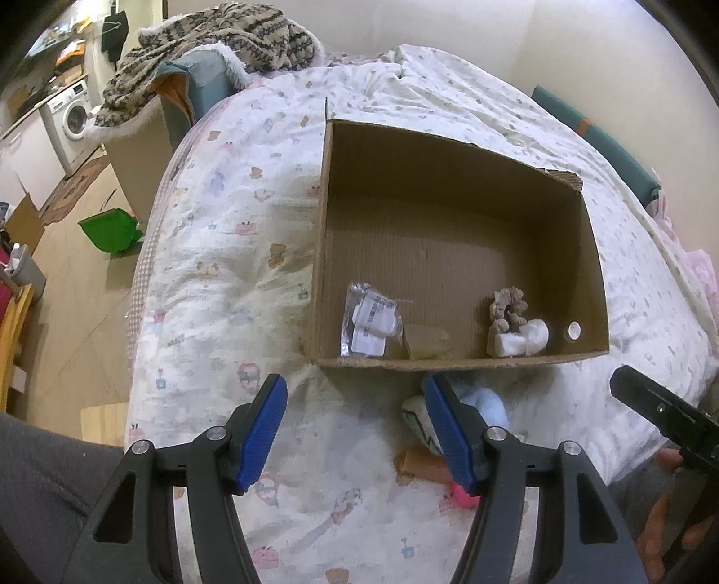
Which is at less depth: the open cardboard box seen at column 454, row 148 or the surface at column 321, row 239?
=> surface at column 321, row 239
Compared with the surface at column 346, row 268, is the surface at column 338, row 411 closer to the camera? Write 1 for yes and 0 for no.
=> 1
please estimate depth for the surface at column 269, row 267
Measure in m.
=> 0.274
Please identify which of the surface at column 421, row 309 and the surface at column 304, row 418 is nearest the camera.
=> surface at column 304, row 418
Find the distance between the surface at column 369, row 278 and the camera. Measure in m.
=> 0.264
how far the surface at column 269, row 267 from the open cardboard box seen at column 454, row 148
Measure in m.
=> 0.212
